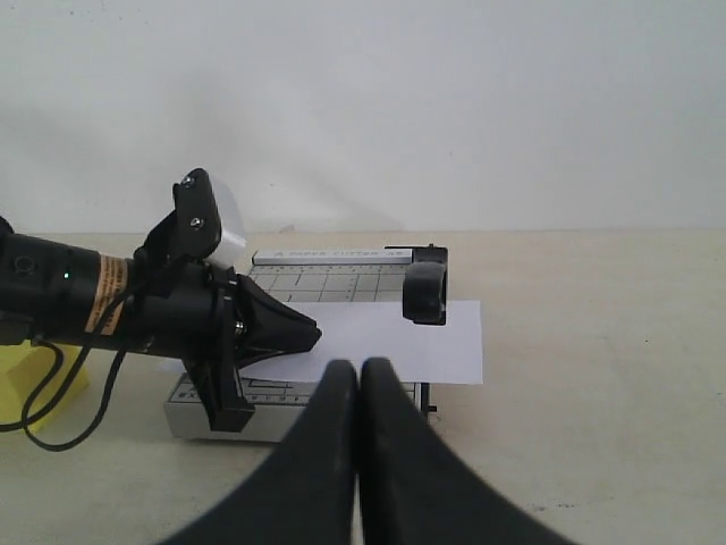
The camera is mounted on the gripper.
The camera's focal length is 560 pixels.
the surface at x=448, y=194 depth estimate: 26.9 inches
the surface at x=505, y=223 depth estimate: 27.2 inches
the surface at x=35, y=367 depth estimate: 16.8 inches
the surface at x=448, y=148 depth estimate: 25.8 inches
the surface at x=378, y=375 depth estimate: 4.2 inches
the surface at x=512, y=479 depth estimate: 14.1 inches
